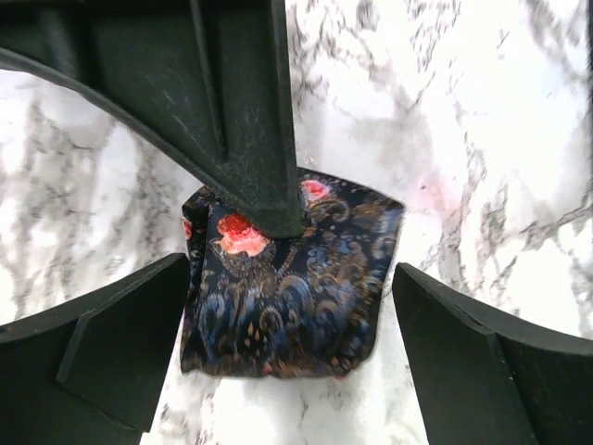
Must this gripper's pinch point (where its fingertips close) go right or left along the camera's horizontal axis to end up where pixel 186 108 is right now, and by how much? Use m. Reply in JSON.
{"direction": "left", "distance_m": 0.029}

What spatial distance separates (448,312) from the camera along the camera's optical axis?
0.09 meters

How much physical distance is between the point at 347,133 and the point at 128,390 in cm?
18.2

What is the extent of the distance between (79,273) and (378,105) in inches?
8.09

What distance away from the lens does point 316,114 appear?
230 mm

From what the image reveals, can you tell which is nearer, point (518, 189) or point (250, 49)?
point (250, 49)

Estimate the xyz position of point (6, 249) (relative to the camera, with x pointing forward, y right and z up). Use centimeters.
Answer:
(20.3, -16.5, -1.3)

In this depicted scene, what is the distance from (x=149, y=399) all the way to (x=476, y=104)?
0.24 metres

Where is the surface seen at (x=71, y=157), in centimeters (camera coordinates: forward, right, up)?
(21.8, -13.8, 4.2)

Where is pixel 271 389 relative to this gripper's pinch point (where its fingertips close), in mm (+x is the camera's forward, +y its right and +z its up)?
(40, -8, -67)

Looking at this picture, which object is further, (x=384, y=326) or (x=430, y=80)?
(x=430, y=80)

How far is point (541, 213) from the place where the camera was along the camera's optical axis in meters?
0.22

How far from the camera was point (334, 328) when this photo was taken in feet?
0.37

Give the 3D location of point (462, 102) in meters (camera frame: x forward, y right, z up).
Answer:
(0.237, 0.108, 0.082)

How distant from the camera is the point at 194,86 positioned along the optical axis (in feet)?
0.37

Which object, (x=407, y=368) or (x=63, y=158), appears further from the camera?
(x=63, y=158)

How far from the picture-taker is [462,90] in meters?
0.24

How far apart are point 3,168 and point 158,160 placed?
0.09 meters

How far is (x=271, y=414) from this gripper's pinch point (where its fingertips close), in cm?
8.7

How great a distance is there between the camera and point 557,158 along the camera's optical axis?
0.752 ft

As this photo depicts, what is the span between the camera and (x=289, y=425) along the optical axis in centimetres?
18.6

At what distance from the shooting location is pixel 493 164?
0.743 feet

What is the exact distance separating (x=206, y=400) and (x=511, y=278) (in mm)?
183

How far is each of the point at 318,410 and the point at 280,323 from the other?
0.10m

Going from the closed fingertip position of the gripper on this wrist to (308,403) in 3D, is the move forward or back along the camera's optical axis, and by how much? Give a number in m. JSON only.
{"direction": "forward", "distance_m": 0.039}

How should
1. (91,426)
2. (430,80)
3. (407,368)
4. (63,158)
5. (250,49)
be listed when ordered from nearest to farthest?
(91,426) < (250,49) < (407,368) < (63,158) < (430,80)

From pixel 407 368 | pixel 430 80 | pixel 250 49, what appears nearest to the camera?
pixel 250 49
